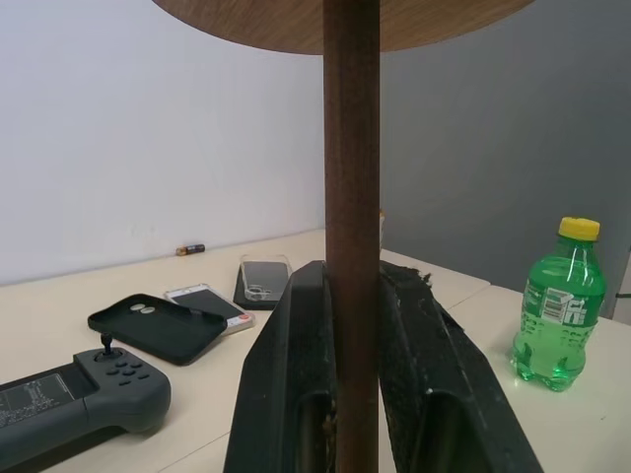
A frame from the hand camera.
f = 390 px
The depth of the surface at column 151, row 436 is 0.274 m.
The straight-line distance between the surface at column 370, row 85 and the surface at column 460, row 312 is 0.498 m.
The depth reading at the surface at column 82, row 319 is 0.442 m.
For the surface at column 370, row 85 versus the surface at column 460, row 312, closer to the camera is the surface at column 370, row 85.
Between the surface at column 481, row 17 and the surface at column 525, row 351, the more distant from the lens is the surface at column 525, row 351.
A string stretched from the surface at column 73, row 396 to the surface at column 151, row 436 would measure 0.061 m.
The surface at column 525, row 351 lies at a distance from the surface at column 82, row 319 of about 0.478 m.
